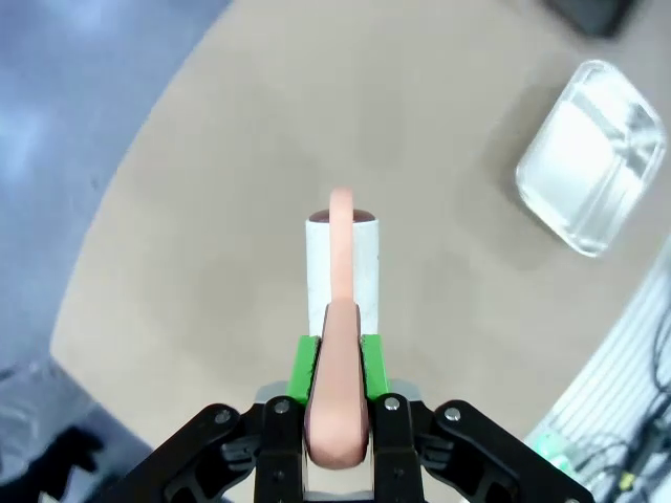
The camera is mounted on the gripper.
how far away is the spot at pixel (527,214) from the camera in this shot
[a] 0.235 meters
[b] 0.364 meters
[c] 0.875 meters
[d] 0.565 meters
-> b
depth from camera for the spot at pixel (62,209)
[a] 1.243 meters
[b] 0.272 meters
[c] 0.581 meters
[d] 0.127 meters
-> c
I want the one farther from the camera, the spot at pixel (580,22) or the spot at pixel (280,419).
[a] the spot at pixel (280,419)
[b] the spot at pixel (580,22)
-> b
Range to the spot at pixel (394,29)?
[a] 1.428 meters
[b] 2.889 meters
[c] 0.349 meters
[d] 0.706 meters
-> c
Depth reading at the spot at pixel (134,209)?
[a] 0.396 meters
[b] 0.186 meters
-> a
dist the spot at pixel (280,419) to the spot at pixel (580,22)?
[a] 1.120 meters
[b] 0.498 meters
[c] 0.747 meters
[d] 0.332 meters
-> b
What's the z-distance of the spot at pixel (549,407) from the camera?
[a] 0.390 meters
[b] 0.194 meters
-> a
